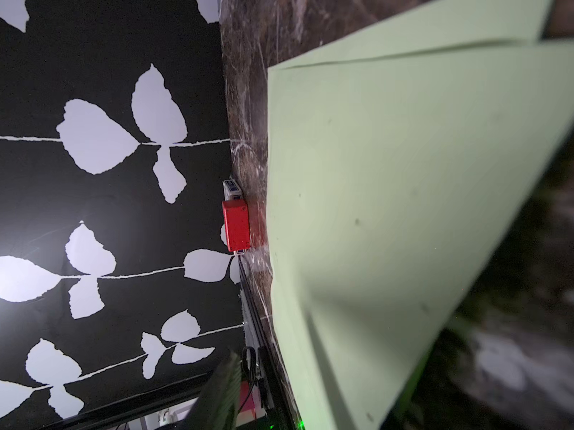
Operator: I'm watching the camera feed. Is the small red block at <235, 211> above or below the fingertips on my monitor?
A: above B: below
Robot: A
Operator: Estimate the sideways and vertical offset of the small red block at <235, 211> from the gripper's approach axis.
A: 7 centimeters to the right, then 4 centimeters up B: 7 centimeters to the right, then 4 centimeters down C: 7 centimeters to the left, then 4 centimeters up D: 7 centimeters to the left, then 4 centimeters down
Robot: D
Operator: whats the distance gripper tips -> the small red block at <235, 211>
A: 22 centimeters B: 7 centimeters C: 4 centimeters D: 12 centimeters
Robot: A
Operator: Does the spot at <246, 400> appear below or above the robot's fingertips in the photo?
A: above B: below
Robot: B
